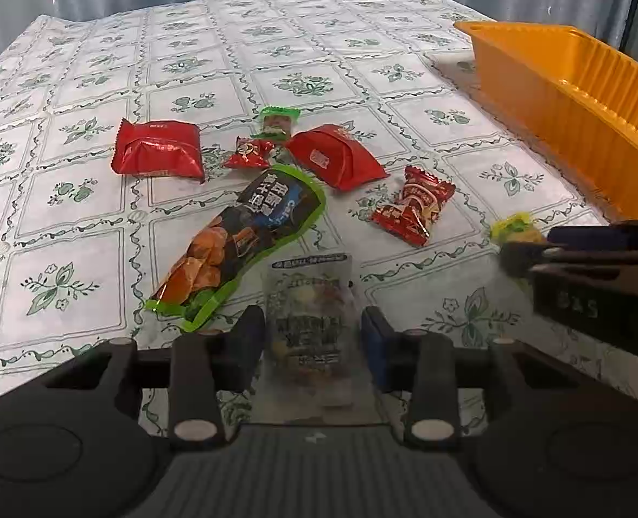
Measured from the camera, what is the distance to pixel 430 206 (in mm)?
230

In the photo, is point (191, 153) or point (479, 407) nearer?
point (479, 407)

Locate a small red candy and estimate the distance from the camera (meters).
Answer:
(249, 153), 0.247 meters

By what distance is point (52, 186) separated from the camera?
24.9 centimetres

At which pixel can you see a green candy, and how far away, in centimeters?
[278, 123], 28.3 centimeters

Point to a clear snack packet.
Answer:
[309,302]

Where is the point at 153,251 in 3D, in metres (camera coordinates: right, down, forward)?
(-0.093, -0.003, 0.214)

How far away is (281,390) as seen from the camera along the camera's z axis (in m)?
0.15

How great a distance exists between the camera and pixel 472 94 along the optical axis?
348mm

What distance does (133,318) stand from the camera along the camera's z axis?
0.608ft

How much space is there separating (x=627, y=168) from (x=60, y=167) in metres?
0.42

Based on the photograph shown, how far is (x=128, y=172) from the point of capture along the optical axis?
240mm

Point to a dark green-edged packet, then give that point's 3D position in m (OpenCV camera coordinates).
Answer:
[244,237], at (-0.037, -0.010, 0.197)

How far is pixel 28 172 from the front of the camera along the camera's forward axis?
0.26m

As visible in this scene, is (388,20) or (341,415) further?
(388,20)

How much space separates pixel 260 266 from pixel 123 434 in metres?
0.15

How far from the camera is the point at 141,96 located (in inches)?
13.00

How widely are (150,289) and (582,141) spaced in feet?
1.01

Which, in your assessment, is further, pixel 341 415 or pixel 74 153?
pixel 74 153

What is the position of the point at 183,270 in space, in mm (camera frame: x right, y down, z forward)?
(-63, 6, 183)

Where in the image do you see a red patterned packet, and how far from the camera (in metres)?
(412, 204), 0.226 metres

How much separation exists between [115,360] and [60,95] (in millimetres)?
390
